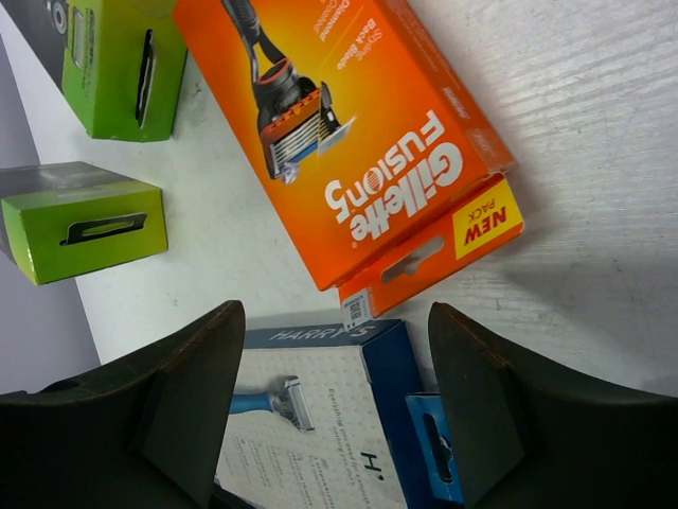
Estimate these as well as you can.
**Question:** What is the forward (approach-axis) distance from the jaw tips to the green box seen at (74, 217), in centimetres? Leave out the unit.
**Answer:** 12.4

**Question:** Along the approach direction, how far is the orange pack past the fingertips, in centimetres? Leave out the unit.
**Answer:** 5.3

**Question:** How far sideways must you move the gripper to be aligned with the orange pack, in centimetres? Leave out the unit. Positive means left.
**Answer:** -1.7

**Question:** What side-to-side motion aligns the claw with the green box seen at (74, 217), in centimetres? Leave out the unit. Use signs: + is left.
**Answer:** 18.1

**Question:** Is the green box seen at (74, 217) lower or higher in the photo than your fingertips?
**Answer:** higher

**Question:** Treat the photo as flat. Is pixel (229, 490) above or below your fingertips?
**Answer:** below

